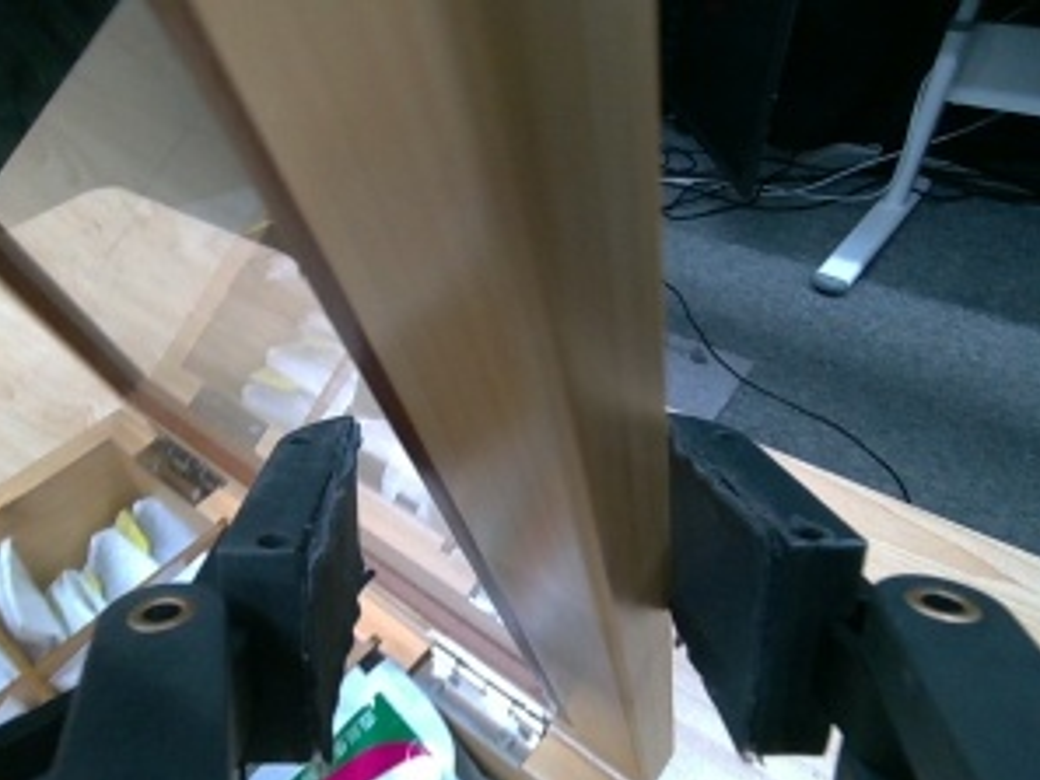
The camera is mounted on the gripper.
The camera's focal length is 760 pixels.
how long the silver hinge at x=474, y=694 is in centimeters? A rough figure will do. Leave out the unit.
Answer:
4
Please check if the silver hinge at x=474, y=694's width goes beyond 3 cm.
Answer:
No
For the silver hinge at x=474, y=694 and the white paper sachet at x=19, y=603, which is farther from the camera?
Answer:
white paper sachet
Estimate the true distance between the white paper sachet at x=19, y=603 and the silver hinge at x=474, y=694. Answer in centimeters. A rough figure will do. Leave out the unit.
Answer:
15
